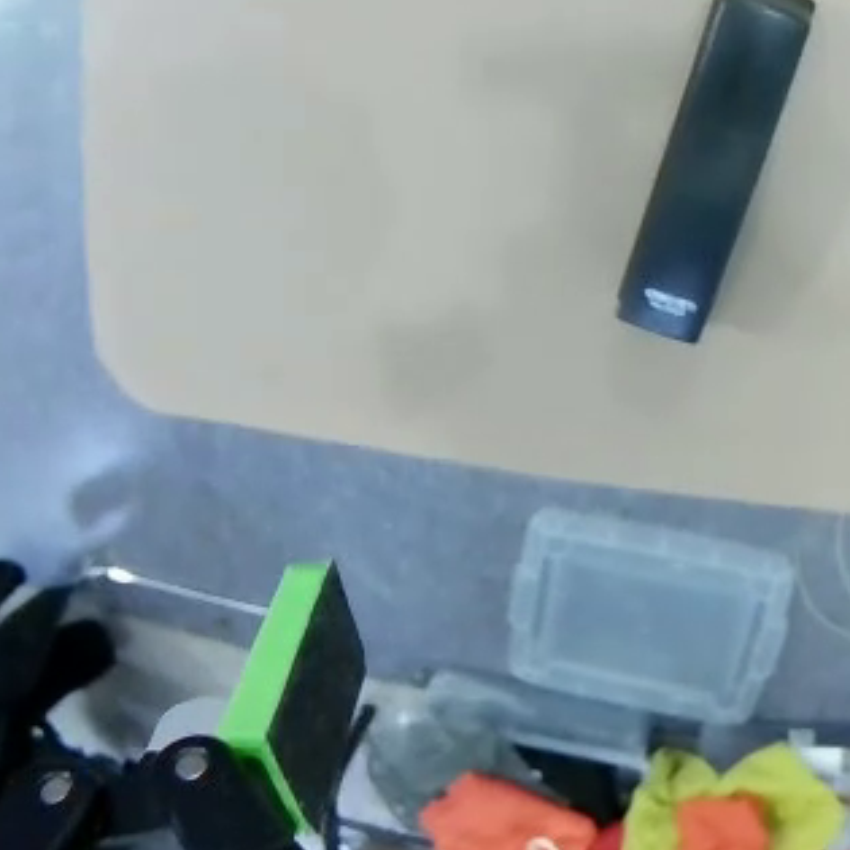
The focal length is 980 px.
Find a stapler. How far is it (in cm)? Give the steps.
Location: (713, 155)
Opposite edges: (667, 142), (760, 172)
Size in pixels = √((760 − 667)² + (172 − 142)²) = 98 px
Real size ≈ 2.9 cm
Depth = focal length × real size / size in pixels = 980 × 2.9 / 98 = 29.0 cm
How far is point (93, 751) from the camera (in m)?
1.672
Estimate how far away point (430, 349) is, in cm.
37.0
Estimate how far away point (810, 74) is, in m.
0.319
